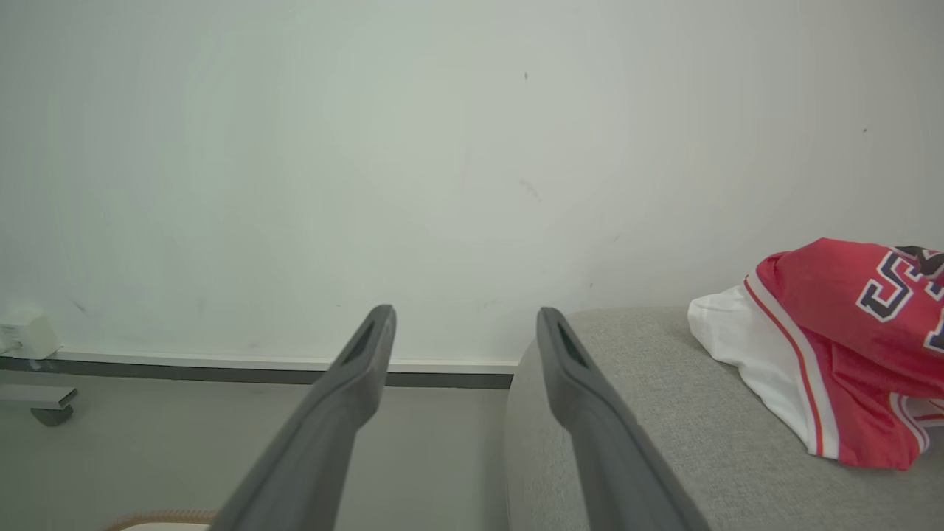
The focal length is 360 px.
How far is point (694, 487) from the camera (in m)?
0.22
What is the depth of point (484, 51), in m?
0.49
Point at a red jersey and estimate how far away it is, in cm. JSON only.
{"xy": [834, 332], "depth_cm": 22.4}
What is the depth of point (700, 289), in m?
0.66
